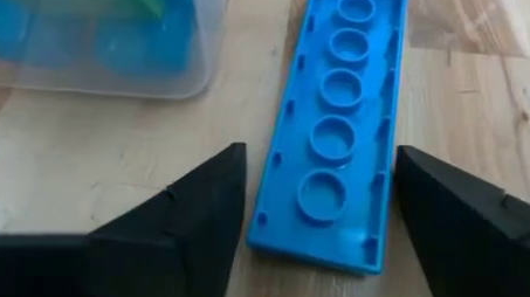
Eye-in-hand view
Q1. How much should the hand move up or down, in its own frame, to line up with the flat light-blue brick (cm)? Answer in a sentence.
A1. Relative to where the jaws point in the wrist view, the flat light-blue brick is 2 centimetres up.

